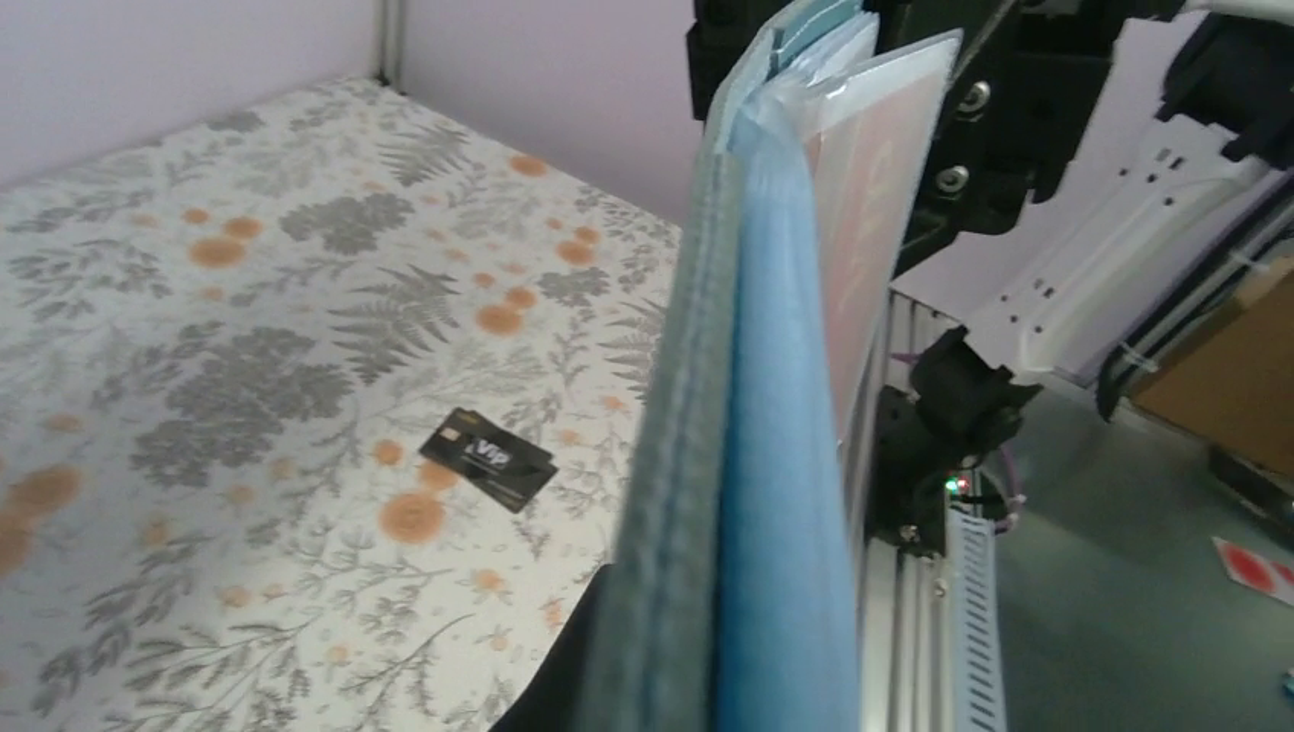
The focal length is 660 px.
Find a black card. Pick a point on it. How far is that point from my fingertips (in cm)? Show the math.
Where the fingertips would meet: pixel (662, 603), depth ≈ 9.5 cm
Black card: pixel (505, 465), depth ≈ 48.8 cm
Forward = object depth - fingertip depth = 48.8 - 9.5 = 39.3 cm
Right of the fingertips ≈ -10.8 cm
Down from the fingertips ≈ 4.1 cm
Distance = √(forward² + right² + down²) = √(39.3² + (-10.8)² + 4.1²) = 41.0 cm
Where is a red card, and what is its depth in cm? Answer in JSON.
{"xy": [1264, 575], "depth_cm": 66.0}
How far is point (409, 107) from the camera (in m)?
0.823
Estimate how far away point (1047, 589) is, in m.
0.562
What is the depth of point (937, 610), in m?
0.509
